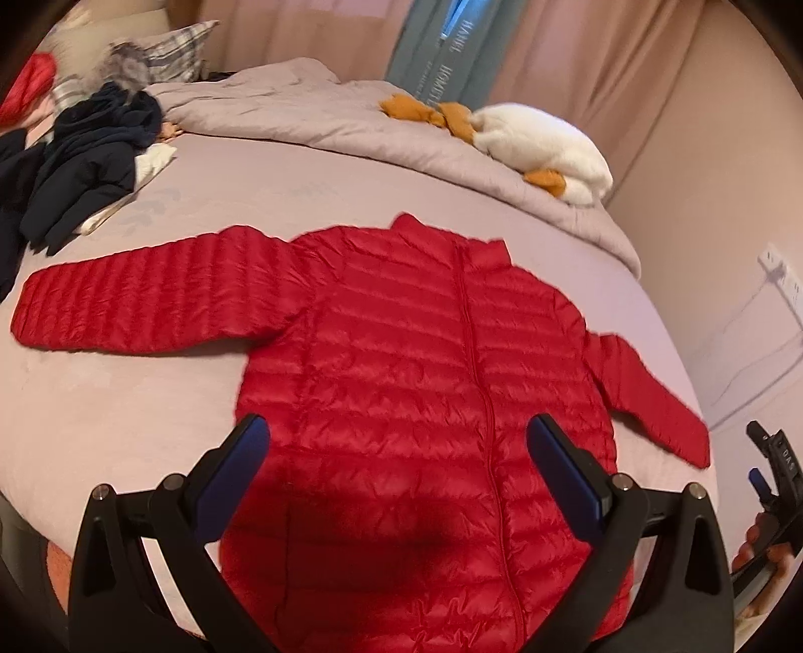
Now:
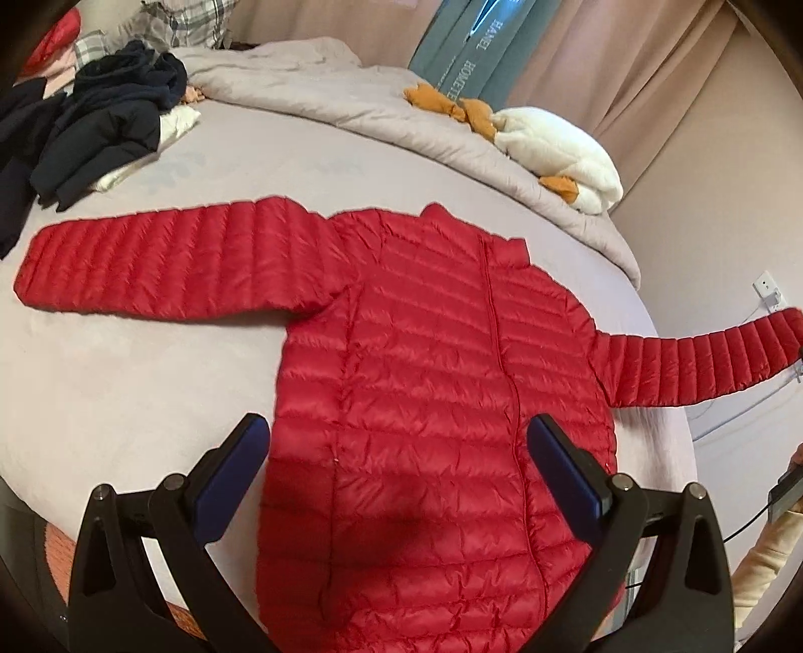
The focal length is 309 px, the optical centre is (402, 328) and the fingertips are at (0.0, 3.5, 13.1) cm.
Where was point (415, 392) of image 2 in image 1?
[373, 412]
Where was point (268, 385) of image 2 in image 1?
[228, 411]
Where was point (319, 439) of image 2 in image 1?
[273, 464]
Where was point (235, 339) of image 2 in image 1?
[200, 368]
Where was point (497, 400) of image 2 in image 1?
[466, 415]
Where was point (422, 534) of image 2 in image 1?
[380, 559]
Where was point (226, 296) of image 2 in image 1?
[188, 328]
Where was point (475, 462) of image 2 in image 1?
[439, 484]
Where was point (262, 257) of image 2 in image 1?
[219, 288]
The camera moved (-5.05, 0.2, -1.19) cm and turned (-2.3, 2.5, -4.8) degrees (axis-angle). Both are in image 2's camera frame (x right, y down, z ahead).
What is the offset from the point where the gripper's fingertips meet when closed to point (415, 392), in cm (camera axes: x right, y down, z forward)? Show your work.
Same point in image 1: (373, 412)
Lens distortion: small
Corrected for the turn = (373, 412) rotated by (2.3, -2.5, 4.8) degrees = (353, 396)
Disparity in x = 353 - 415 = -62 px
Pixels from centre = 353 - 402 = -49 px
Depth = (focal length · move right - pixels from centre · move ahead) / disparity = (309 · (-5.05) - (-49) · (-1.19)) / (-62) = (-1560.45 - 58.31) / (-62) = -1618.76 / (-62) = 26.1 cm
Right of the camera = (x - centre x) · depth / focal length = (415 - 402) · 26.1 / 309 = 1.1 cm
Down from the camera = (y - centre y) · depth / focal length = (392 - 328) · 26.1 / 309 = 5.4 cm
Offset = (right, down, depth) - fingertips = (1.1, 5.4, 26.1) - (0.0, 3.5, 13.1) = (1.1, 1.9, 13.0) cm
Between the fingers? no
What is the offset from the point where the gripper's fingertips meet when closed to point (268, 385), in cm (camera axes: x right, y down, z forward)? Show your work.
Same point in image 1: (228, 411)
Lens distortion: too large to triangulate
Estimated depth ≈ 23.2 cm
Right of the camera ≈ -10.9 cm
Down from the camera ≈ 4.6 cm
Offset = (right, down, depth) - fingertips = (-10.9, 4.6, 23.2) - (0.0, 3.5, 13.1) = (-10.9, 1.1, 10.1) cm
Between the fingers? no
